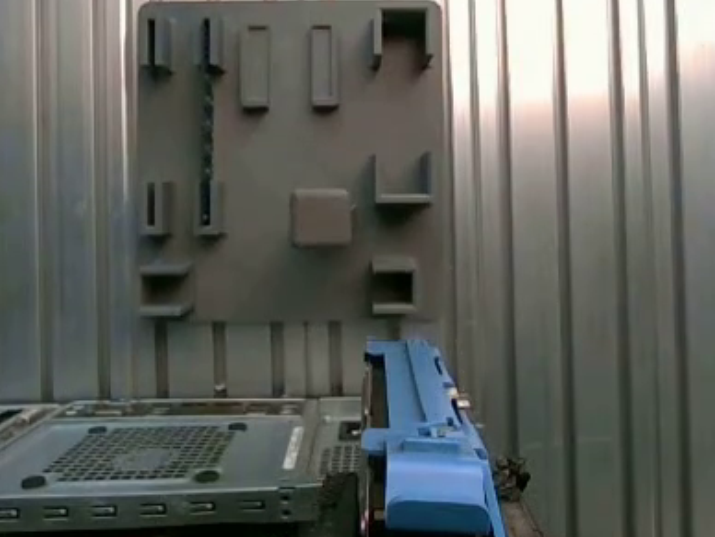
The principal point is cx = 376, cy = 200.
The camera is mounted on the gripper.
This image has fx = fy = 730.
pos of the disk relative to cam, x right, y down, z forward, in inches 0.3, 1.9, 4.9
